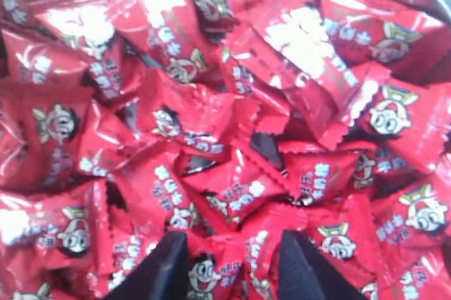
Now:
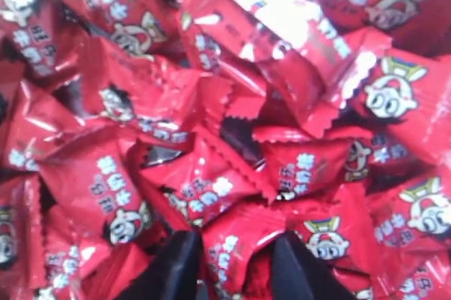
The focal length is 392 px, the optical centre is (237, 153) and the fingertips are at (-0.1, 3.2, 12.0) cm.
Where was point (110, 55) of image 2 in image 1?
[164, 83]
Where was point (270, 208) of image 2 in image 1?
[295, 206]
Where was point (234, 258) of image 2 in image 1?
[263, 249]
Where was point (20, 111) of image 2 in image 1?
[90, 126]
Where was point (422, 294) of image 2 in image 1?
[419, 285]
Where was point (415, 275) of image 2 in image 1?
[413, 269]
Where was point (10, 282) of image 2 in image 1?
[84, 268]
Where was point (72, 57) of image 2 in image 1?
[134, 84]
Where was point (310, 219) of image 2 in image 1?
[323, 224]
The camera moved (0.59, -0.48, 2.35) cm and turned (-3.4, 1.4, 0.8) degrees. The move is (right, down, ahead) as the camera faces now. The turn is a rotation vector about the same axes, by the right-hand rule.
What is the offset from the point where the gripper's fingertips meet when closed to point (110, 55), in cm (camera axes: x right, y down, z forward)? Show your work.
Match in image 1: (164, 83)
Lens distortion: small
With the camera's turn undone = (164, 83) rotated by (3.4, -1.4, -0.8) degrees = (152, 59)
Parallax in x = 152 - 110 = 42 px
Pixels from centre = 152 - 237 = -85 px
Depth = (focal length * move right - pixels from centre * move ahead) / parallax = (392 * 0.59 - (-85) * 2.35) / 42 = (231.28 - (-199.75)) / 42 = 431.03 / 42 = 10.3 cm
Right of the camera = (x - centre x) * depth / focal length = (110 - 237) * 10.3 / 392 = -3.3 cm
Down from the camera = (y - centre y) * depth / focal length = (55 - 153) * 10.3 / 392 = -2.6 cm
Offset = (right, down, depth) - fingertips = (-3.3, -2.6, 10.3) - (-0.1, 3.2, 12.0) = (-3.2, -5.8, -1.7) cm
Is that point where the fingertips would close? no
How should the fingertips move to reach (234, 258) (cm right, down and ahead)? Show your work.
Match in image 1: (263, 249)
Lens distortion: small
With the camera's turn undone = (263, 249) rotated by (3.4, -1.4, -0.8) degrees = (254, 224)
Parallax in y = 224 - 258 = -34 px
Pixels from centre = 224 - 153 = 71 px
Depth = (focal length * move down - pixels from centre * move ahead) / parallax = (392 * (-0.48) - 71 * 2.35) / (-34) = (-188.16 - 166.85) / (-34) = -355.01 / (-34) = 10.4 cm
Right of the camera = (x - centre x) * depth / focal length = (234 - 237) * 10.4 / 392 = -0.1 cm
Down from the camera = (y - centre y) * depth / focal length = (258 - 153) * 10.4 / 392 = 2.8 cm
Offset = (right, down, depth) - fingertips = (-0.1, 2.8, 10.4) - (-0.1, 3.2, 12.0) = (0.0, -0.4, -1.6) cm
Is that point where the fingertips would close? yes
